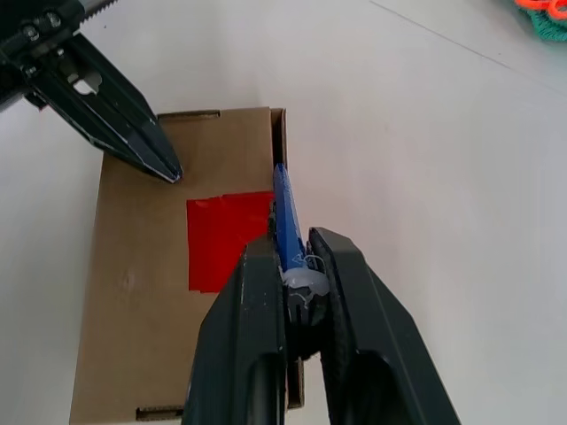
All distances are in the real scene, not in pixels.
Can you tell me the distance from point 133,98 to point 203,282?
0.084m

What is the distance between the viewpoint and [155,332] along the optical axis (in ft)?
0.420

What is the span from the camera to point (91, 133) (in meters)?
0.140

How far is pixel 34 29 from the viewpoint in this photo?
13.2cm

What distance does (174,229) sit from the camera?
14.6 centimetres

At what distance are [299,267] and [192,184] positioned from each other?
9.3 centimetres

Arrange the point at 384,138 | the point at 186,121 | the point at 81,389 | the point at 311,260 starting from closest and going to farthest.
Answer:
the point at 311,260, the point at 81,389, the point at 186,121, the point at 384,138

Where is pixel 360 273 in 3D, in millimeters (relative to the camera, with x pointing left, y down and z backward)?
(-17, 13, -71)

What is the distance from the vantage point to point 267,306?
62 mm

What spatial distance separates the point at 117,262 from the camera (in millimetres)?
141

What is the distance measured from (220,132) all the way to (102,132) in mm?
50

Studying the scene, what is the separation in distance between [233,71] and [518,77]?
0.224m

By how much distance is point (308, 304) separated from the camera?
68mm

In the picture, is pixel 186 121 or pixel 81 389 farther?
pixel 186 121

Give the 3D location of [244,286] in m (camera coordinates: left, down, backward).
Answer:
(0.006, 0.014, -0.067)

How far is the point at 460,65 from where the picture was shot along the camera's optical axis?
0.275 metres

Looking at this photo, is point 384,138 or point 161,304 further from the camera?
point 384,138

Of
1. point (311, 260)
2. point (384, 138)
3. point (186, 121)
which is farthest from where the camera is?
point (384, 138)

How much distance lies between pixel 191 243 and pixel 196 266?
0.033 ft

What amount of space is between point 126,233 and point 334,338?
4.41 inches

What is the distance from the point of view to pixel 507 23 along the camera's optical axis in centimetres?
28.6

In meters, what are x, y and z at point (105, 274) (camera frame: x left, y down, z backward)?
(0.069, 0.025, -0.139)
